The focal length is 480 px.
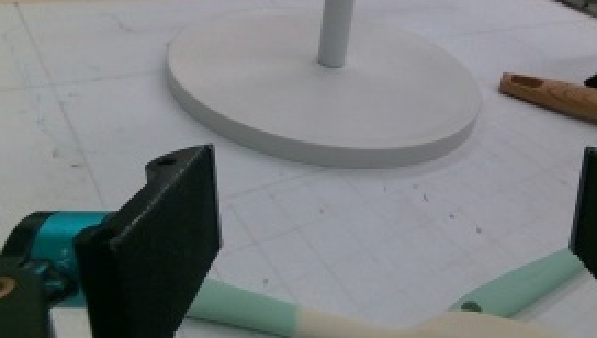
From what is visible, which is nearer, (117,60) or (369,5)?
(117,60)

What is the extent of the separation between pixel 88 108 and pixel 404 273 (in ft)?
0.611

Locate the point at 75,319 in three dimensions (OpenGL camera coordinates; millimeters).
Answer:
(-71, -48, -163)

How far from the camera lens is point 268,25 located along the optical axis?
0.363 meters

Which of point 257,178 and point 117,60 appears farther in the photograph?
point 117,60

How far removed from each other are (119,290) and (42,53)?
28.7 cm

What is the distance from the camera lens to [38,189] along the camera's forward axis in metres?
0.213

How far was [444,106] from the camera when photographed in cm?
29.0

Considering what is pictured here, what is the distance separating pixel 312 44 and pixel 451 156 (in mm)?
136

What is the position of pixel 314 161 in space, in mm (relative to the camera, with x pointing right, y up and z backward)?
(9, 4, -245)

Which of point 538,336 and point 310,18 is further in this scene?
point 310,18

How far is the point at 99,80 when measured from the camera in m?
0.291

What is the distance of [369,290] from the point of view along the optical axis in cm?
18.5

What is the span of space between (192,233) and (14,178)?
0.160 metres

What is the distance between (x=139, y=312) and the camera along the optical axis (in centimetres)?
7.3

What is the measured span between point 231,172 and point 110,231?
166mm

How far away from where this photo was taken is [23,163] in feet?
0.739

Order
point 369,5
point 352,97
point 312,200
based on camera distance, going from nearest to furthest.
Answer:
1. point 312,200
2. point 352,97
3. point 369,5

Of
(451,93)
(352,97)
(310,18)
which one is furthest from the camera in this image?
(310,18)

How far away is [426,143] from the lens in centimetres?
25.3

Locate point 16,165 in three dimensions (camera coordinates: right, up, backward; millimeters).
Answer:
(-123, 2, -224)

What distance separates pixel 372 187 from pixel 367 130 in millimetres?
36

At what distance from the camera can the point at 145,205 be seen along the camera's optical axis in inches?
3.08
